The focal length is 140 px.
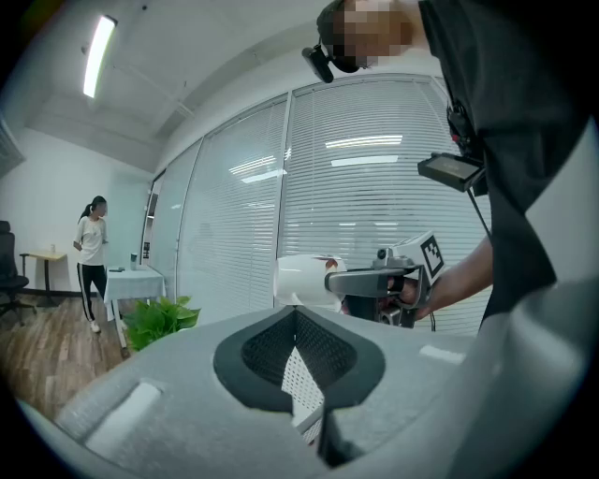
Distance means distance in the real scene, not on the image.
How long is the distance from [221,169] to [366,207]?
3.640 feet

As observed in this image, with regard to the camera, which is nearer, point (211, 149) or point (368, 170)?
point (368, 170)

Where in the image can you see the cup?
[304,280]

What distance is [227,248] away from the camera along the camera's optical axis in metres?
0.856

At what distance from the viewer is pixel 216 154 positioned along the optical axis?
1.106 meters

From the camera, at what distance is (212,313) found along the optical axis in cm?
85.4

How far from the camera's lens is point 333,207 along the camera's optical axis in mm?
642

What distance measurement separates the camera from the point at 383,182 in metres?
0.568

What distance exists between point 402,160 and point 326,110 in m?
0.588

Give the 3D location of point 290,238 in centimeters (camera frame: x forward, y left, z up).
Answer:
(70.1, 3.3, -0.4)

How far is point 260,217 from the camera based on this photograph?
78.4 centimetres

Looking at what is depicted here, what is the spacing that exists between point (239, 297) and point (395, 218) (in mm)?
916

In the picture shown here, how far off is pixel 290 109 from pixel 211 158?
851 mm

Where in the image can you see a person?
(93, 258)

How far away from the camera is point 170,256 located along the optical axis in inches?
47.03

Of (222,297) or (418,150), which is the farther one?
(222,297)

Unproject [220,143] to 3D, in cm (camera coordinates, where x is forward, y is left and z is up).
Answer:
(112.7, 74.0, 90.7)

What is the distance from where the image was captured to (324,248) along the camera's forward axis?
635 mm

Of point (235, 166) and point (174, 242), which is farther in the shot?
point (174, 242)
